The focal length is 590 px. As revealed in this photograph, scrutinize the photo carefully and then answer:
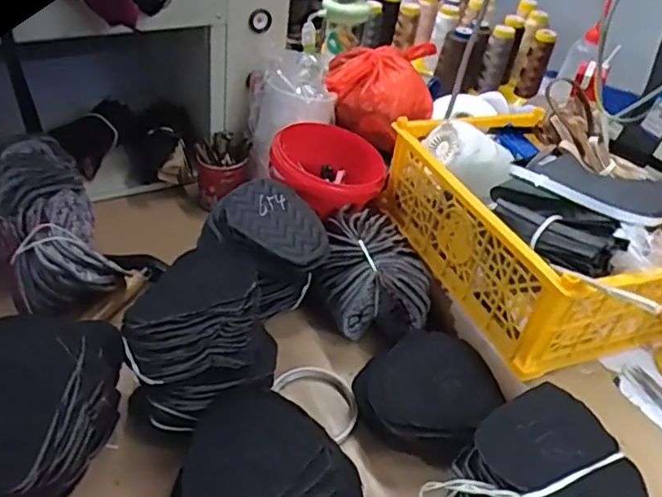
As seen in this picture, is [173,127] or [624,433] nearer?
[624,433]

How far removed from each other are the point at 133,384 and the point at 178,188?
0.280m

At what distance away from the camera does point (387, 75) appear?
2.329 ft

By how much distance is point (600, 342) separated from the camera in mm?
545

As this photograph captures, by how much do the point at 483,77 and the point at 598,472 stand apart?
0.646 meters

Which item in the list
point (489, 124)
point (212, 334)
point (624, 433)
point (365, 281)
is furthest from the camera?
point (489, 124)

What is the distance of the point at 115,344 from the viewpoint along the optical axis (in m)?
0.425

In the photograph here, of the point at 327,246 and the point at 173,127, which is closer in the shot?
the point at 327,246

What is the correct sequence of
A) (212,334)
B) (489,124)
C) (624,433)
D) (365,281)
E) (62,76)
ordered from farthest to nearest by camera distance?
(62,76), (489,124), (365,281), (624,433), (212,334)

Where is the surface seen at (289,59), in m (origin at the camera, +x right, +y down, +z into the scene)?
(-0.048, -0.218, 0.674)

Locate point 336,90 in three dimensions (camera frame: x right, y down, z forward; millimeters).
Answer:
(6, -184, 684)

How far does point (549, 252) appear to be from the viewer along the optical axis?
501 mm

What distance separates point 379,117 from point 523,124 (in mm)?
163

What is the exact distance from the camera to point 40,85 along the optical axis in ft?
2.500

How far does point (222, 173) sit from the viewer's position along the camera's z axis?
65.6 centimetres

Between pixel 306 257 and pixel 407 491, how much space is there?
0.218 metres

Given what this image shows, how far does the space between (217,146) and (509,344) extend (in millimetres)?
385

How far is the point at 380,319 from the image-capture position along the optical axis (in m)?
0.598

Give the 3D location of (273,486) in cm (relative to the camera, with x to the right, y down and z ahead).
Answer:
(-4.1, 16.7, 40.8)

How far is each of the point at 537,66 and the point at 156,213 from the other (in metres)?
0.599

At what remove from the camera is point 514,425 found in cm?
42.2

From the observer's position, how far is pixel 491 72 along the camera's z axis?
0.897 meters

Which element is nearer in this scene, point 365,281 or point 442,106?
point 365,281
